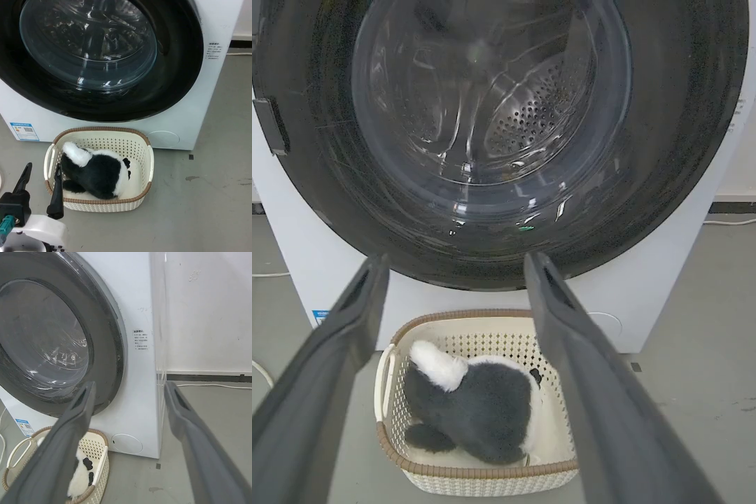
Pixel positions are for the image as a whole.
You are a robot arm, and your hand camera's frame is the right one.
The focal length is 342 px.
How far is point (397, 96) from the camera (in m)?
0.402
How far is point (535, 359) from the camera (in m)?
0.573
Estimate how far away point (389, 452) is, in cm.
38.8
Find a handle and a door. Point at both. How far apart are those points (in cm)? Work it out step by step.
Handle: pixel (270, 126), depth ≈ 35.5 cm
Door: pixel (672, 141), depth ≈ 35.4 cm
Offset in the image plane ≈ 42.4 cm
Depth offset = 35.5 - 35.4 = 0.1 cm
Total distance = sqrt(offset in the image plane^2 + depth offset^2) = sqrt(42.4^2 + 0.1^2) = 42.4 cm
